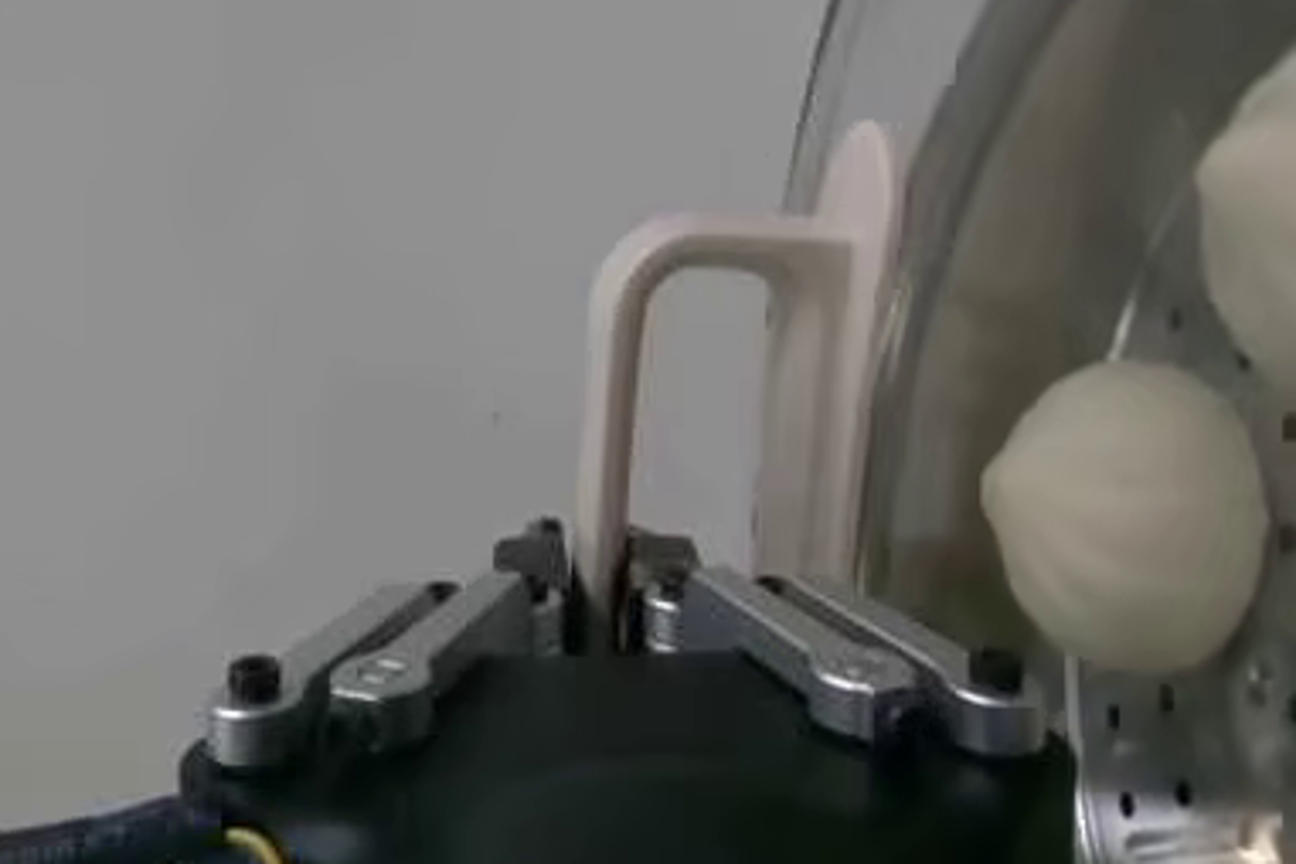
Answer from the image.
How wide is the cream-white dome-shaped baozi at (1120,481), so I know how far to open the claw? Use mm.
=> 60 millimeters
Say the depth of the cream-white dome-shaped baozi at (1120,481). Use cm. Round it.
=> 26 centimeters
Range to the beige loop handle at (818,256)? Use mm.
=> 221 millimeters
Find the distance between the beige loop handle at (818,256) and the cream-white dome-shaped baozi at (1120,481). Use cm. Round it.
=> 11 centimeters
